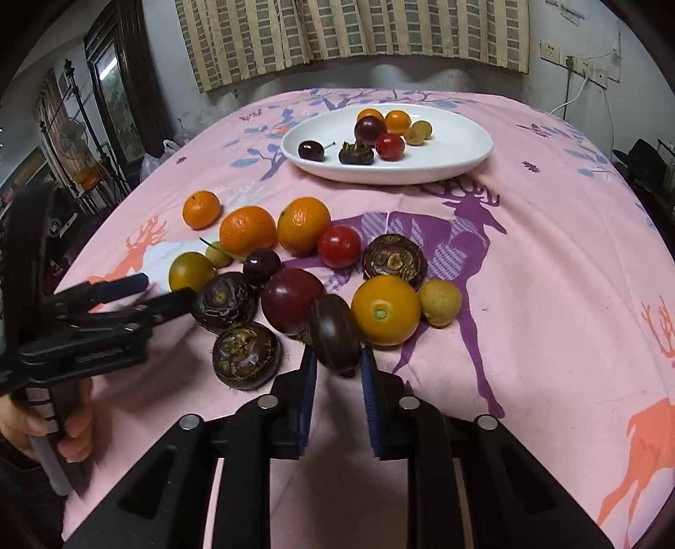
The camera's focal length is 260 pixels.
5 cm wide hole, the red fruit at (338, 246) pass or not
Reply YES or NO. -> YES.
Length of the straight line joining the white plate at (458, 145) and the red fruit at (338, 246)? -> Best guess: 23.8 cm.
